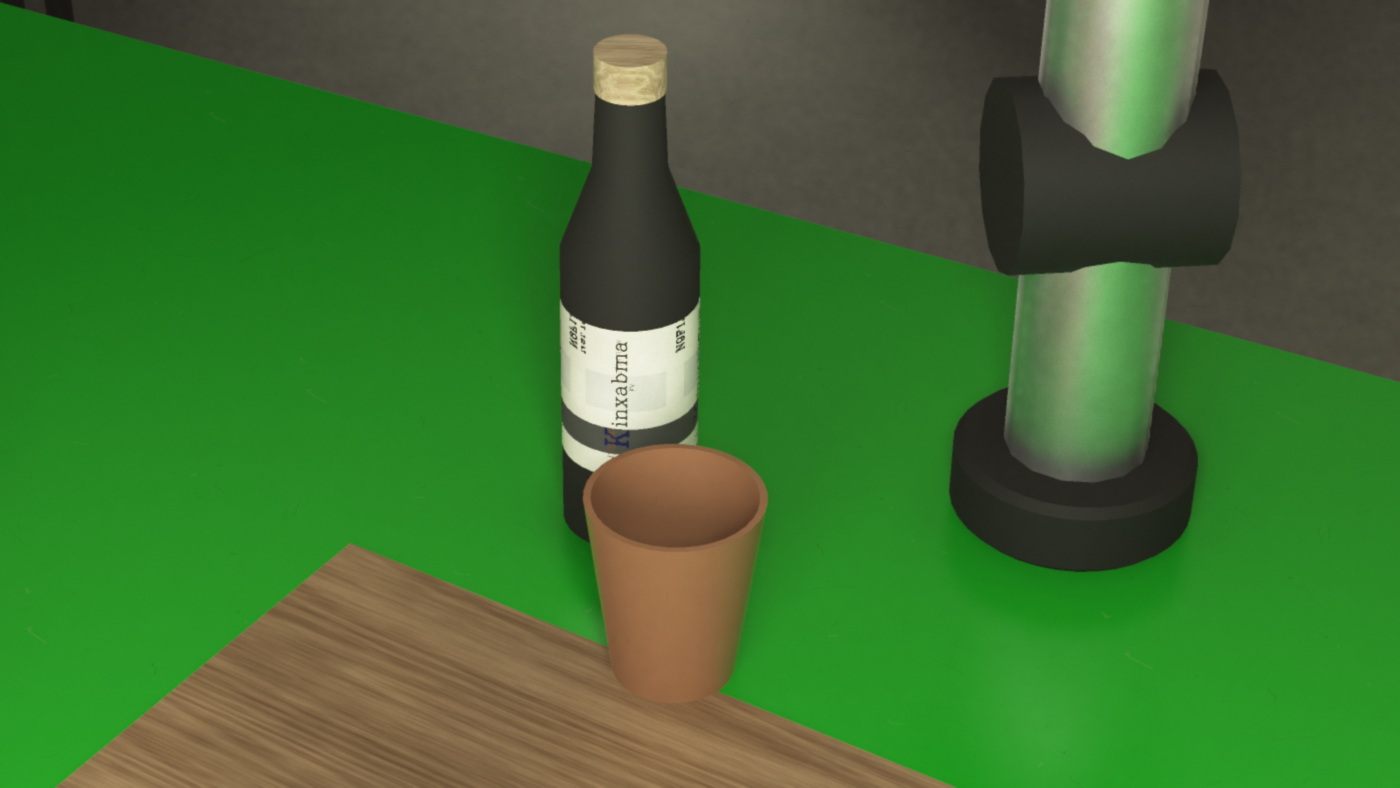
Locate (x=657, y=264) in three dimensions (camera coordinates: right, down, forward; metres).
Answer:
(-0.018, -0.054, 1.135)

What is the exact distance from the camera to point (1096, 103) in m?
1.097

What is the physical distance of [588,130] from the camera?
10.139 feet

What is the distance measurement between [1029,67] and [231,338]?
201.9cm

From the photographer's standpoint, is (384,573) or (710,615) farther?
(384,573)

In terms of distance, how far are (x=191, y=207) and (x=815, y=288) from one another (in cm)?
33.9

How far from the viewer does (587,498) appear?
109.6 centimetres

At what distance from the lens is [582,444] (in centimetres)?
118.8

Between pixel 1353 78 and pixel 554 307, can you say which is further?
pixel 1353 78

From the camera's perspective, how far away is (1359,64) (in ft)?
10.689

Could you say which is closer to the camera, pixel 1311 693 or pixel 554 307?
pixel 1311 693

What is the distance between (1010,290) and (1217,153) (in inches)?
11.62

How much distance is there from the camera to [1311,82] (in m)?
3.217

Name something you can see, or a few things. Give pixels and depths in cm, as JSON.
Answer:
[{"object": "bottle", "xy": [627, 281], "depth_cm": 113.4}]

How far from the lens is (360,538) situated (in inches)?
47.86

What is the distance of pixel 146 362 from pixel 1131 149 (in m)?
0.505

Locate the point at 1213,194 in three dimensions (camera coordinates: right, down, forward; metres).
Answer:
(0.210, -0.081, 1.115)

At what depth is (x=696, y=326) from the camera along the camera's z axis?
1.171 m
